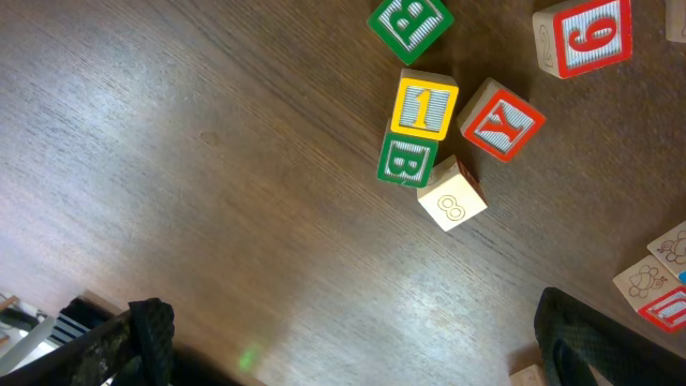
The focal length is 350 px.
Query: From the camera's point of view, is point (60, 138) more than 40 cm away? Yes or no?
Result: No
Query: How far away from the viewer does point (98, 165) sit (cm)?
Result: 28 cm.
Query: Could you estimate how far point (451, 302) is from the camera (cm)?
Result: It's about 28 cm away.
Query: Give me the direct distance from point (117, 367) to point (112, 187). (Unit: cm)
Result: About 27 cm.
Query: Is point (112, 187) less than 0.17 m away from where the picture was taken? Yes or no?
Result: No
